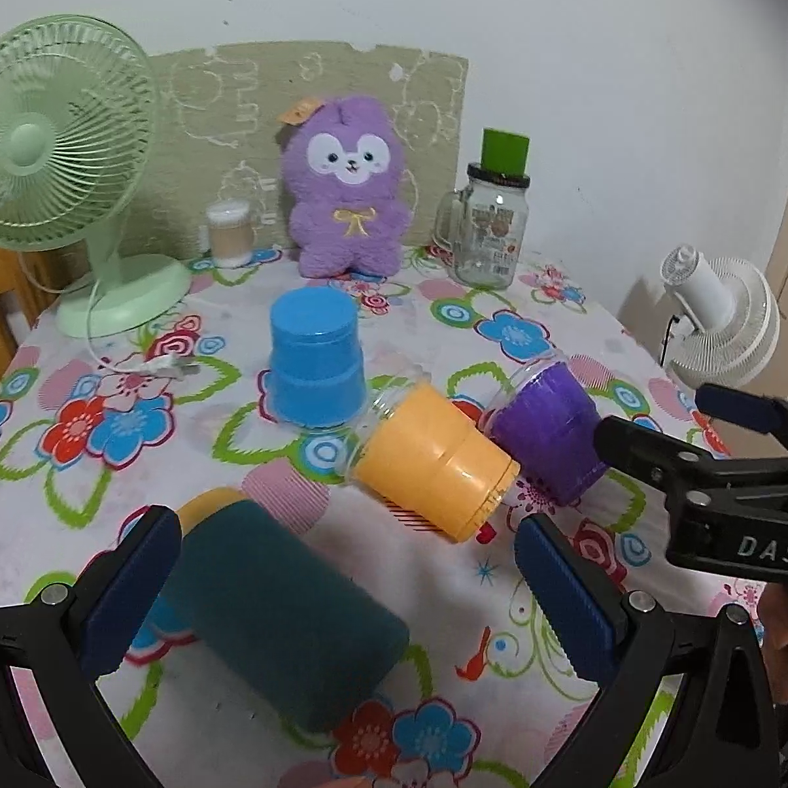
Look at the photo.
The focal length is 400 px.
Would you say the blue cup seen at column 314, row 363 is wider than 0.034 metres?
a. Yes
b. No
a. Yes
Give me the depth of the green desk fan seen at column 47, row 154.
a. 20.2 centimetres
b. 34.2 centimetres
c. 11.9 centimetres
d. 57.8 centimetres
a. 20.2 centimetres
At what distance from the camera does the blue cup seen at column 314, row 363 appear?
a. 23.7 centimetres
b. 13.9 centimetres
a. 23.7 centimetres
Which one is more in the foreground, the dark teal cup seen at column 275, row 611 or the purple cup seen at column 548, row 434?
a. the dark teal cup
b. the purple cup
a. the dark teal cup
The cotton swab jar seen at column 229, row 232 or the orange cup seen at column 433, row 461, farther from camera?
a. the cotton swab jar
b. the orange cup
a. the cotton swab jar
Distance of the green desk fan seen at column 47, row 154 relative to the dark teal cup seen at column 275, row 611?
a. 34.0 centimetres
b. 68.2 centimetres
a. 34.0 centimetres
